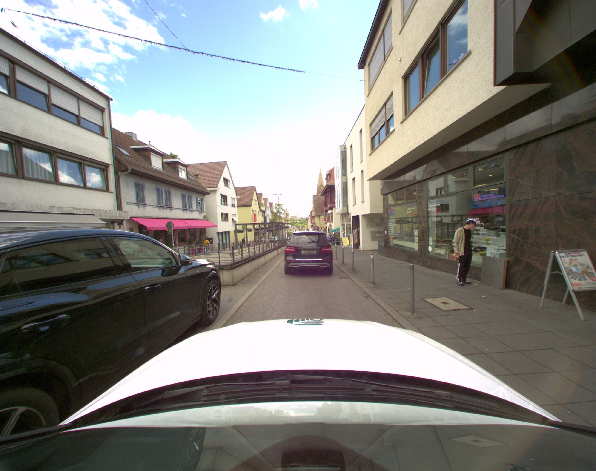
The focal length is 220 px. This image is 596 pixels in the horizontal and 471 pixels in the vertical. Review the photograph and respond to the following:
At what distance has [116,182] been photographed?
589 inches

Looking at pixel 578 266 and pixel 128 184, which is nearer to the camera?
pixel 578 266

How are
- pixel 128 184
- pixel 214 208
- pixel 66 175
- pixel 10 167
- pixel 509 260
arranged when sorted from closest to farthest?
pixel 509 260
pixel 10 167
pixel 66 175
pixel 128 184
pixel 214 208

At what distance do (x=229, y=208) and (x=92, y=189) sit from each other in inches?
881

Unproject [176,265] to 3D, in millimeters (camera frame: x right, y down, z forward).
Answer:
(-1758, 434, 3115)

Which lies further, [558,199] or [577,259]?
[558,199]

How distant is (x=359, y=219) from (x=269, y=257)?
11145 mm

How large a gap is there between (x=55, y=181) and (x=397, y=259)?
704 inches

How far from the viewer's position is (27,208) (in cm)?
930

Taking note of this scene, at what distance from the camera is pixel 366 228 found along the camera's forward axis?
18.1 meters

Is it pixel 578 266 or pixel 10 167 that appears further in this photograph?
pixel 10 167

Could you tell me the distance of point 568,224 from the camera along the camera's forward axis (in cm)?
385

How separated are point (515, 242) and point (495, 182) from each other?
4.77ft

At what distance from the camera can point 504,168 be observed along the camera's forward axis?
5.08m

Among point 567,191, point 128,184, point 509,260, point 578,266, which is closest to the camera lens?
point 578,266

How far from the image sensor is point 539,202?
436cm

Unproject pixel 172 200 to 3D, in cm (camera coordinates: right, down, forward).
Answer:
(-1223, -310, 2099)

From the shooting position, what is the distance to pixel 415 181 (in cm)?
887

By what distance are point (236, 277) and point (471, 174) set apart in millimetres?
8438

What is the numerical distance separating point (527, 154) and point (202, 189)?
27.3m

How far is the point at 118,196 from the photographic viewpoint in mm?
15114

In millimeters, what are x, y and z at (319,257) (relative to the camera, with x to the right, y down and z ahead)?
(630, 846, 8084)

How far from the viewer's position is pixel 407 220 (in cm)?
1215
